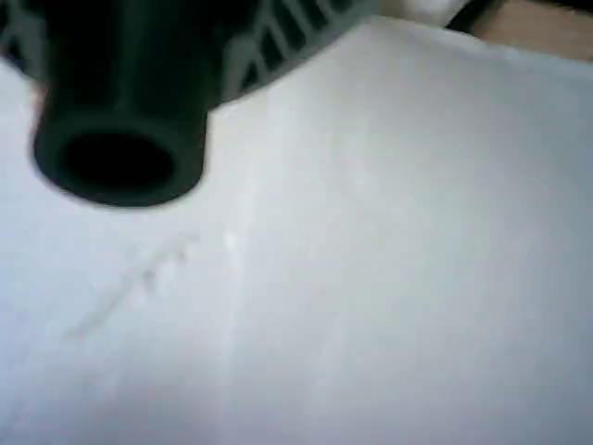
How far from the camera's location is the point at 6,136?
182 millimetres

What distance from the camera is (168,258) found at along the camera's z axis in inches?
8.39

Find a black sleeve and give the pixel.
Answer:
[121, 130]
